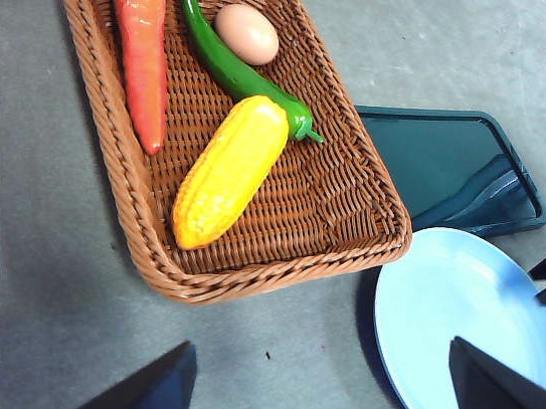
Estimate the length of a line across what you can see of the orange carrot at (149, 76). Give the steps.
True size ~ 2.9 cm
Edge pixels: (124, 77), (166, 76)
Size in the image = sqrt((166 - 124)**2 + (77 - 76)**2) = 42 px
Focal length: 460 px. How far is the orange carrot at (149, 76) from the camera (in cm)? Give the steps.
Distance = focal length * true size / size in the image = 460 * 2.9 / 42 = 31.8 cm
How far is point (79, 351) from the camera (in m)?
0.266
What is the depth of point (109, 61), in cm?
31.1
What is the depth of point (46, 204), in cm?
29.7
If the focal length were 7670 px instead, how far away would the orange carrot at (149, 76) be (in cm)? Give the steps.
Distance = focal length * true size / size in the image = 7670 * 2.9 / 42 = 529.6 cm
